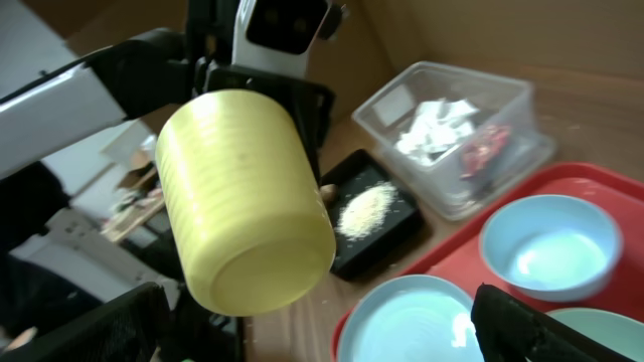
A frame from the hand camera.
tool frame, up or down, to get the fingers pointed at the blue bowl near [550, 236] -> down
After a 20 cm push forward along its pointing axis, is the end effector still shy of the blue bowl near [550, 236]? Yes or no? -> yes
